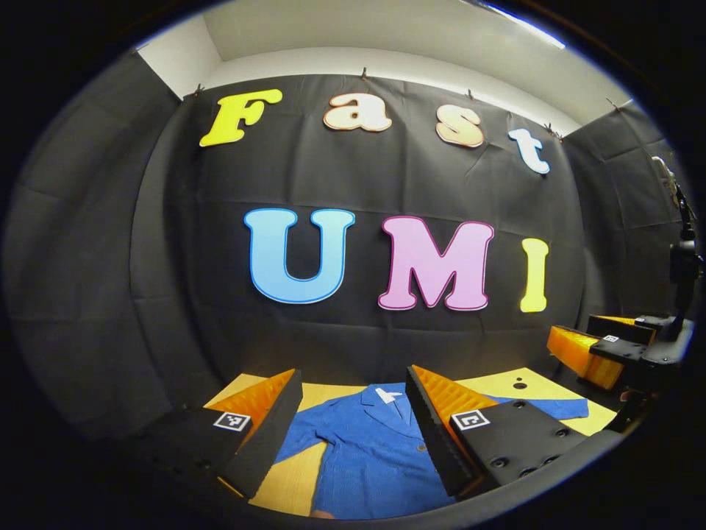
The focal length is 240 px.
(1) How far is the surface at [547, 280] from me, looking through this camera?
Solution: about 0.707 m
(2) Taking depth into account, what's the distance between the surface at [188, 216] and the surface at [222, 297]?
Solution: about 0.343 m
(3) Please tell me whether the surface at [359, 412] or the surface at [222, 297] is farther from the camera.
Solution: the surface at [222, 297]
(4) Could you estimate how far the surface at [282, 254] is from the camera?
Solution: about 0.673 m
